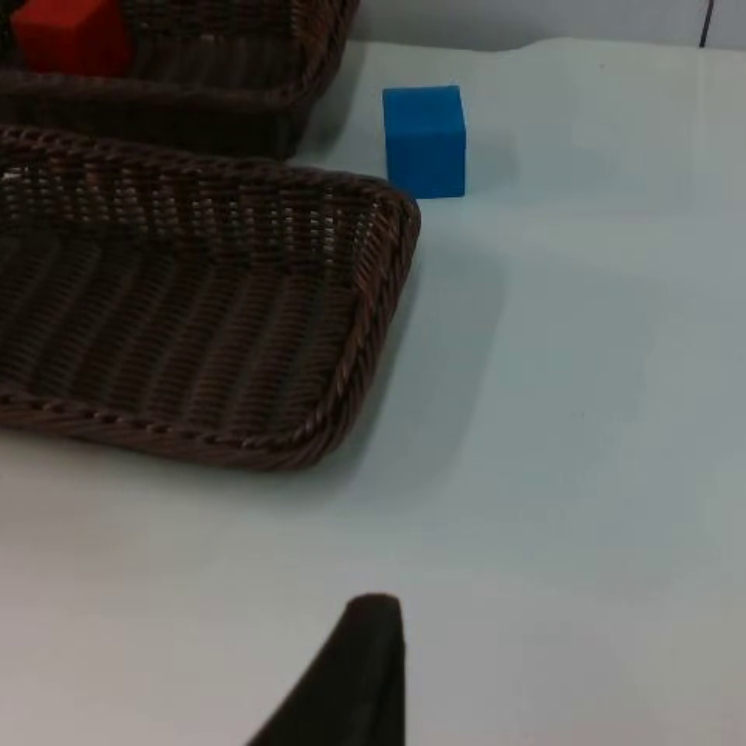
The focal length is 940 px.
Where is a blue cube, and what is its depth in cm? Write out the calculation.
Location: (426, 139)
Endpoints: (422, 88), (429, 198)
Apparent span = √((429 - 422)² + (198 - 88)²) = 110 px
Physical span ≈ 6.6 cm
Distance = focal length × physical span / apparent span = 940 × 6.6 / 110 = 56.4 cm
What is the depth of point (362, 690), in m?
0.090
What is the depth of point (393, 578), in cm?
42.9
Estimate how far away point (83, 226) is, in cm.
55.6
